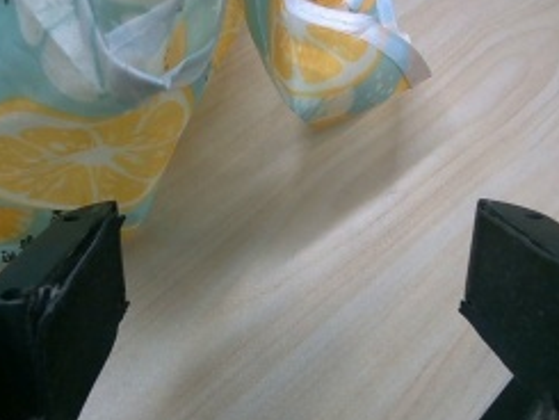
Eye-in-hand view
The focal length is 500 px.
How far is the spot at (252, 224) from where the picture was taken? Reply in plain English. From where the picture was taken, the spot at (252, 224) is about 15.8 cm away.
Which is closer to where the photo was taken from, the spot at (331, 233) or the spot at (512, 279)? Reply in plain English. Depth-wise, of the spot at (331, 233) and the spot at (512, 279), the nearer is the spot at (512, 279).
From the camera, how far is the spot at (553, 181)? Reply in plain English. Seen from the camera, the spot at (553, 181) lies at a depth of 17.4 cm.
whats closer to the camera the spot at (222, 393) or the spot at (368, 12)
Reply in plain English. Between the spot at (222, 393) and the spot at (368, 12), the one that comes first in depth is the spot at (222, 393).
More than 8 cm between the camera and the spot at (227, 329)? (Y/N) Y
